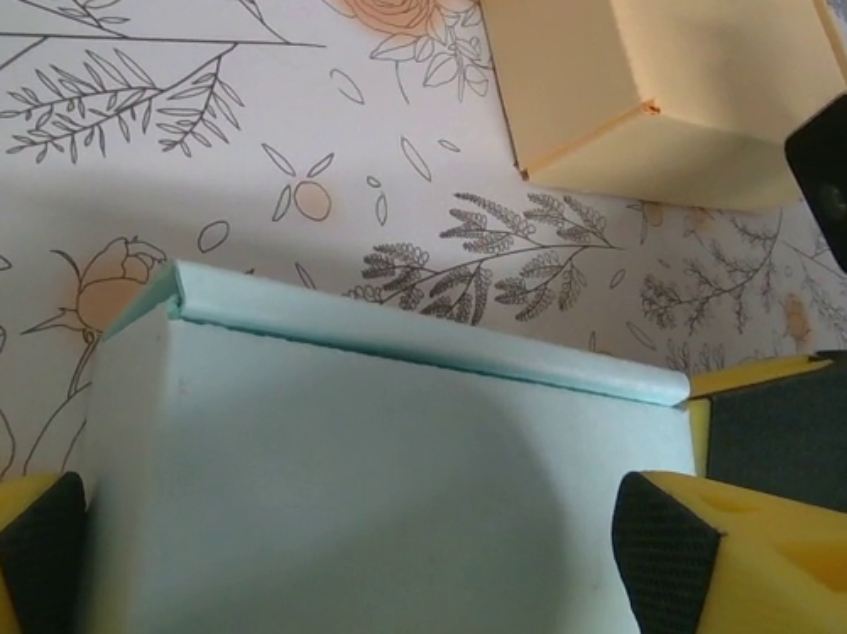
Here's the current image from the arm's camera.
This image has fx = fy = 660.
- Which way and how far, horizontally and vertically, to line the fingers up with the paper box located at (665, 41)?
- right: 80 mm; up: 50 mm
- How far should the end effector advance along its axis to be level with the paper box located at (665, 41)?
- approximately 108 mm
